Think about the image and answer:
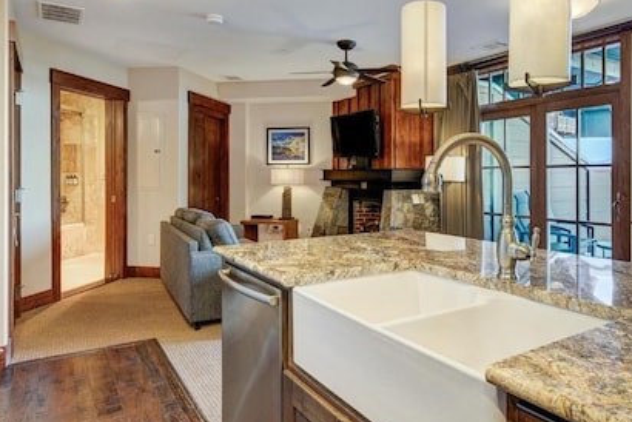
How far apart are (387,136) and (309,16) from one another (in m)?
2.38

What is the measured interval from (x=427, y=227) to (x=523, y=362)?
4.91 m

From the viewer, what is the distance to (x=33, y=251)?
4.65m

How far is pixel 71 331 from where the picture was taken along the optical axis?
3.96 metres

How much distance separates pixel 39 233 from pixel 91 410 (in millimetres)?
2633

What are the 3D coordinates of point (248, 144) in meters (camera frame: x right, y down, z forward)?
(-0.96, -0.99, 7.06)

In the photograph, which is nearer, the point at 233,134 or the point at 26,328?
the point at 26,328

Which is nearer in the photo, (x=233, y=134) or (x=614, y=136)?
(x=614, y=136)

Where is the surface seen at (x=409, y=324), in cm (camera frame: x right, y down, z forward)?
(24, 29, 123)

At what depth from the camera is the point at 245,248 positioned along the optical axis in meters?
2.01

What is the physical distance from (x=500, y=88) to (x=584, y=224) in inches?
69.2

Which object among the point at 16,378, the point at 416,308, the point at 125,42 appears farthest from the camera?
the point at 125,42

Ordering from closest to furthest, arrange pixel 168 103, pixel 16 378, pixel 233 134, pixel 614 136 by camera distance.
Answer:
pixel 16 378 < pixel 614 136 < pixel 168 103 < pixel 233 134

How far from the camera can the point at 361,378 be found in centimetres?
112

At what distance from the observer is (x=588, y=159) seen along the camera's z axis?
4.27 metres

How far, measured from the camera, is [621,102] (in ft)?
12.7

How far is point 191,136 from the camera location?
6.23 m

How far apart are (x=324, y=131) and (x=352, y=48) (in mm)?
2247

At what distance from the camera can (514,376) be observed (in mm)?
729

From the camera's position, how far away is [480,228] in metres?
5.27

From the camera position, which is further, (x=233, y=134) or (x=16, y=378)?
(x=233, y=134)

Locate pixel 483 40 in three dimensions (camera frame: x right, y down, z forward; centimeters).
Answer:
(162, -164, 444)

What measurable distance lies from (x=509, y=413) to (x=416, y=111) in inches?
68.8
